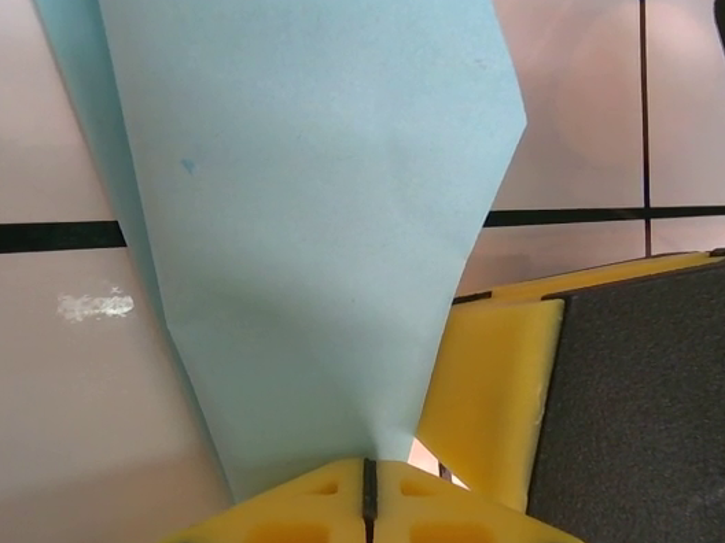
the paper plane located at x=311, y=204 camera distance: 9 centimeters
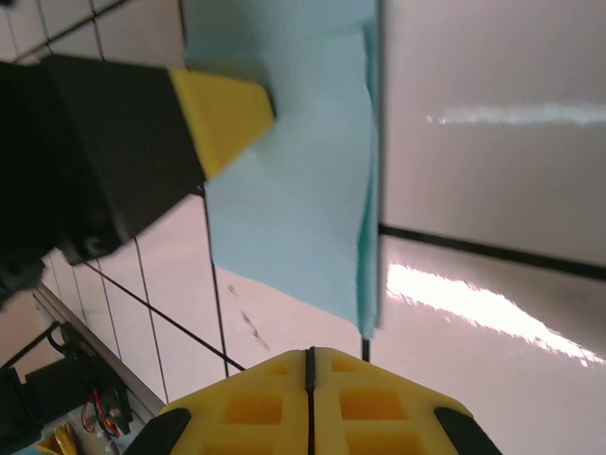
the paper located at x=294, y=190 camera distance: 15 centimeters
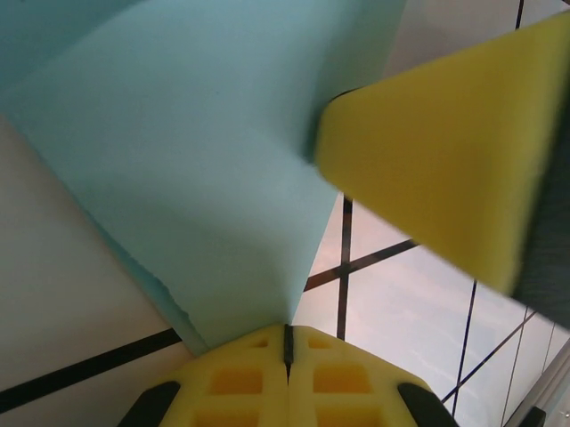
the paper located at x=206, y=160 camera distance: 7 centimeters
